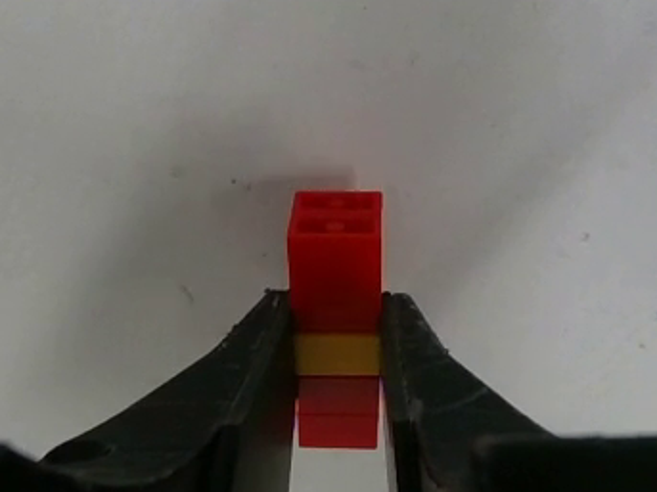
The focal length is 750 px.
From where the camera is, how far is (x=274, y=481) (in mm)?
129

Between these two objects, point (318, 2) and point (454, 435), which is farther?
point (318, 2)

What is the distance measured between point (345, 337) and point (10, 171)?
0.07 meters

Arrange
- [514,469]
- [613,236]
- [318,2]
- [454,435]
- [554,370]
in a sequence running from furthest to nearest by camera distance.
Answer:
[554,370] > [613,236] > [318,2] > [454,435] > [514,469]

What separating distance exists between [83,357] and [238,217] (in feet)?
0.17

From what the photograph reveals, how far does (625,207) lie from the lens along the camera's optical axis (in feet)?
0.48

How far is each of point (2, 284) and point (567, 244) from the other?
11.7 cm

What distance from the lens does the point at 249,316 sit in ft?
0.42

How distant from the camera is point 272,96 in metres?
0.13

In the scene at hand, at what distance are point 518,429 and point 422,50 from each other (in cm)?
7.3

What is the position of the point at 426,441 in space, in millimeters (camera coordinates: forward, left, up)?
(77, -10, -20)

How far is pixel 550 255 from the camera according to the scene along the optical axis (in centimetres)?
15.2

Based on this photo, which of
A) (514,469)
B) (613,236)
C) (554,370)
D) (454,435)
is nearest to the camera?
(514,469)

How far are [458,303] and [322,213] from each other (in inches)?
1.75

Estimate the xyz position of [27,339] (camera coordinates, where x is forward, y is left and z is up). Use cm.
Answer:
(16.6, 6.5, -2.0)

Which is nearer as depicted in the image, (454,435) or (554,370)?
(454,435)

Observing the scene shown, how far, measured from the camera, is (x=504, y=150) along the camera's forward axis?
0.14m

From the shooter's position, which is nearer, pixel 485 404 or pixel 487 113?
pixel 485 404

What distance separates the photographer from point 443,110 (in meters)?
0.14

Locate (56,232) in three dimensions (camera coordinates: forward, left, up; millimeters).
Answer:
(151, 54, 3)

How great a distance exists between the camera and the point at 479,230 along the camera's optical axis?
0.15 meters

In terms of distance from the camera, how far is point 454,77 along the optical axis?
13.2cm

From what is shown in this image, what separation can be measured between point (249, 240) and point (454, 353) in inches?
2.09
